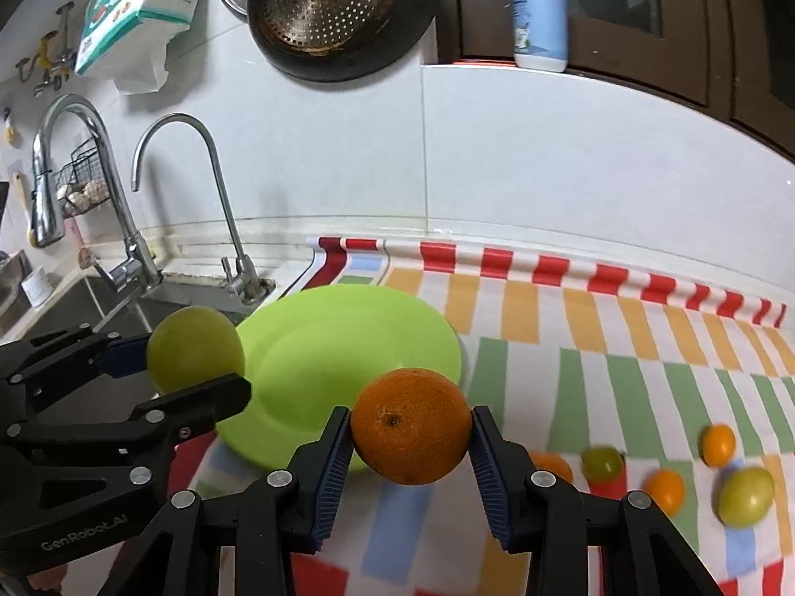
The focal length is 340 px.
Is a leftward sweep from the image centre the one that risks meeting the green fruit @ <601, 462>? No
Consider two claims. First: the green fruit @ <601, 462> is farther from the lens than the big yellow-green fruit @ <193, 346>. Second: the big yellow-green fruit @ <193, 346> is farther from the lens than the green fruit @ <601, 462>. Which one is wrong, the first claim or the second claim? The second claim
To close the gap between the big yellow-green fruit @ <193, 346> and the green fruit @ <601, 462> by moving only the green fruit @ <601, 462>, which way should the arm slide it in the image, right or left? Left
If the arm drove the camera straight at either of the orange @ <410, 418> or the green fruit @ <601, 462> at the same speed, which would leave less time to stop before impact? The orange
